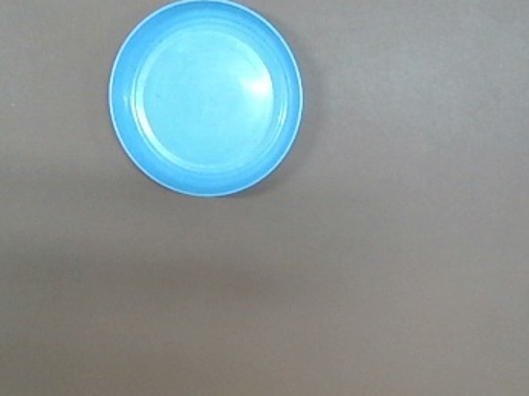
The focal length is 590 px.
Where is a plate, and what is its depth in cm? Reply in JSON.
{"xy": [204, 90], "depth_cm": 61.2}
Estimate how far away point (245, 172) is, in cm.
61.8
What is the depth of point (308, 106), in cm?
61.7
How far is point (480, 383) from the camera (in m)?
0.662
